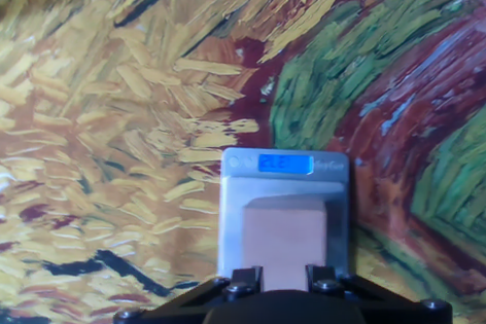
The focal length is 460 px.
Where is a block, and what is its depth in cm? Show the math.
Position in the image: (284, 220)
Opposite edges: (242, 243), (325, 243)
Size in the image = 325 - 242 = 83 px
Real size ≈ 5.7 cm
Distance = focal length · real size / size in the image = 460 · 5.7 / 83 = 31.6 cm
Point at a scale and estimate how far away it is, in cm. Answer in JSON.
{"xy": [266, 174], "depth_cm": 38.1}
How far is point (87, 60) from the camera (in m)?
0.402
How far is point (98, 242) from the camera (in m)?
0.398
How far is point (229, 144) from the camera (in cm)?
39.2
